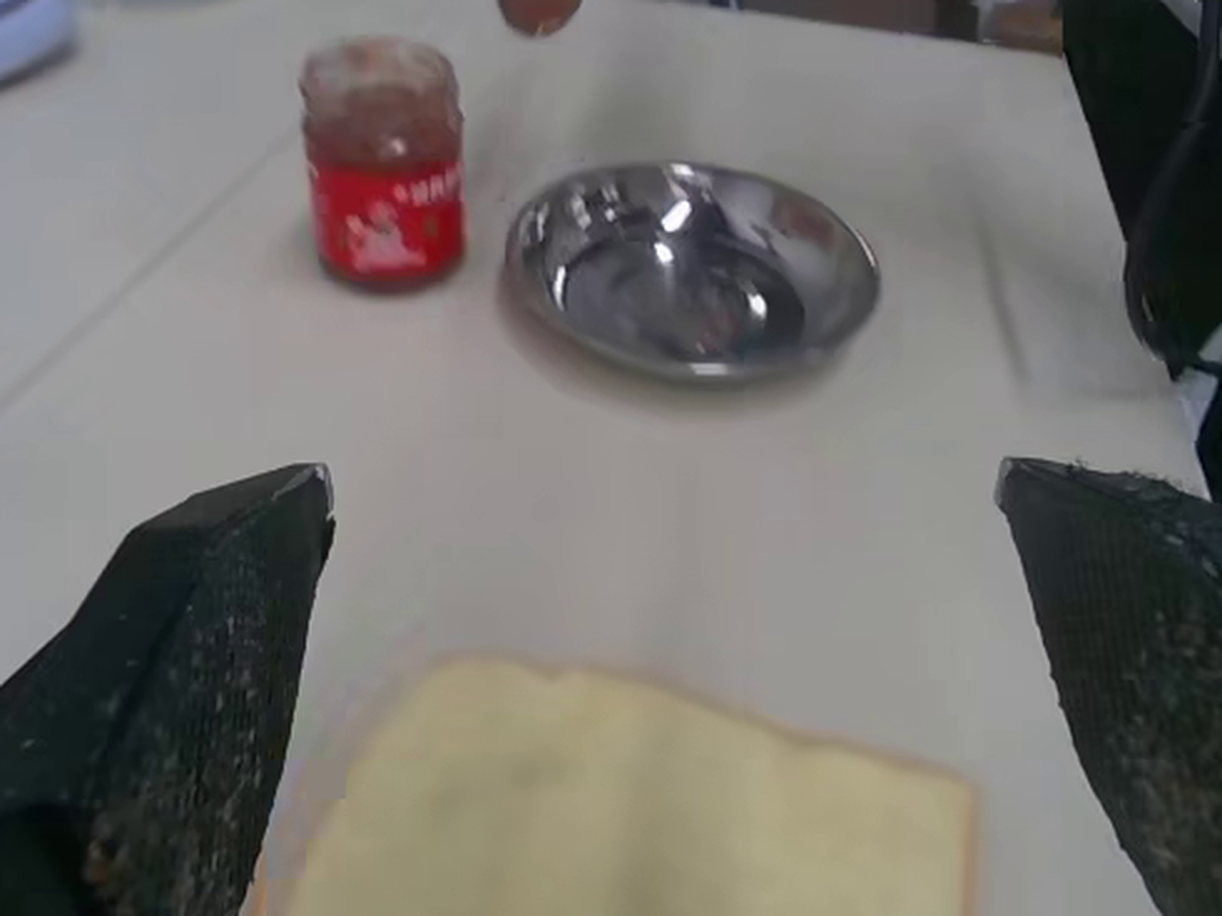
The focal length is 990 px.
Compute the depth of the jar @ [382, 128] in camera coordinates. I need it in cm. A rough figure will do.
33 cm, roughly.
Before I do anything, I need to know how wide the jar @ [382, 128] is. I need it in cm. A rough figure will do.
Looks like 5 cm.
